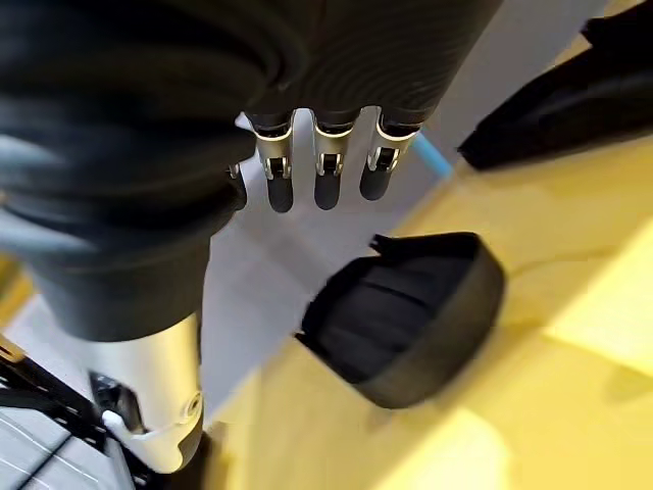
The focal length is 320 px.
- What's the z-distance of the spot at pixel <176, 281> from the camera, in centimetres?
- It's 6.2 centimetres away.
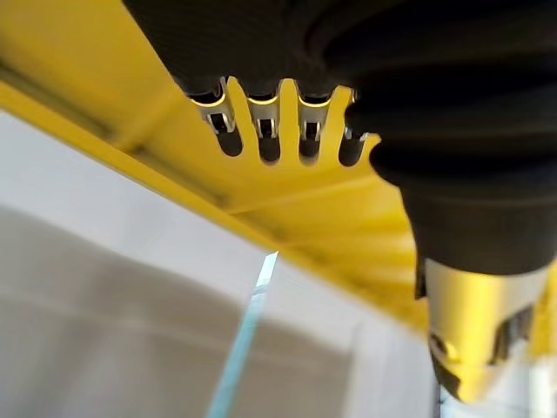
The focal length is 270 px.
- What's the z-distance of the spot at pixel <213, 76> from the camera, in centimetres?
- It's 8.1 centimetres away.
